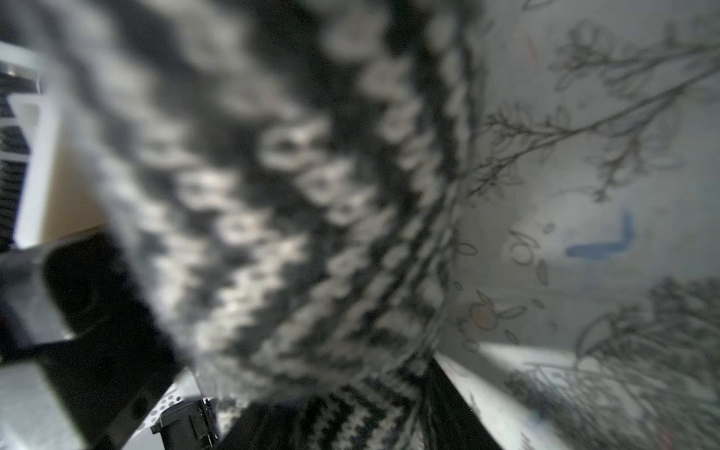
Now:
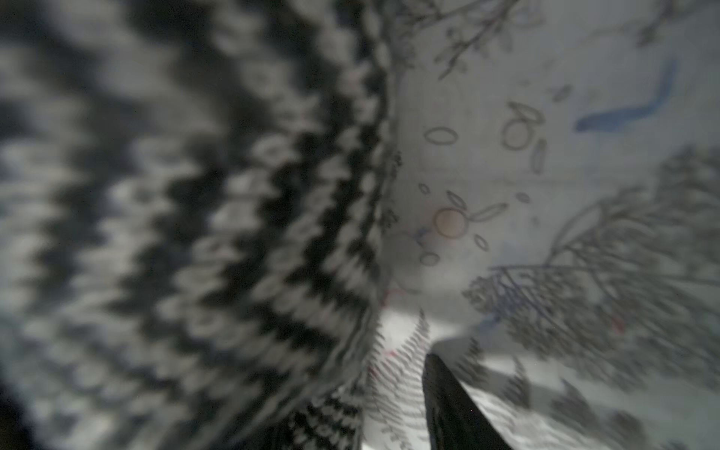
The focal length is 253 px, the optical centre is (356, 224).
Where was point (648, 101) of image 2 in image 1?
[618, 240]
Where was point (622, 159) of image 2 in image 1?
[613, 282]
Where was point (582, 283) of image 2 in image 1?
[615, 393]
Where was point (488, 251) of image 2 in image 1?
[519, 346]
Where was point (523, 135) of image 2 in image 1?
[527, 255]
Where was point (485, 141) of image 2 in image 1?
[498, 256]
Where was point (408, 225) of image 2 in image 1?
[450, 313]
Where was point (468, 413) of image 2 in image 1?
on the gripper
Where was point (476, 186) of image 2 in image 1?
[498, 289]
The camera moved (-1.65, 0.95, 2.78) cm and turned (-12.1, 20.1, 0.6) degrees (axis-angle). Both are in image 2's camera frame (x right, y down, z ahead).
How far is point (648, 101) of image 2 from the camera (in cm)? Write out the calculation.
Same point in image 1: (618, 240)
Lens distortion: small, but non-square pixels can throw off triangulation
Depth by eye ≈ 4.5 cm
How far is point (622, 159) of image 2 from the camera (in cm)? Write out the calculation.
Same point in image 1: (613, 282)
Lens distortion: small
Without the rotation = (613, 282) rotated by (12.1, -20.1, -0.6) degrees = (473, 219)
Parallax in x = 473 − 622 = -149 px
Pixels from centre = 473 − 356 = 117 px
Depth = (focal length × move right − pixels from centre × move ahead) / parallax = (253 × (-1.65) − 117 × 2.78) / (-149) = (-417.45 − 325.26) / (-149) = -742.71 / (-149) = 5.0 cm
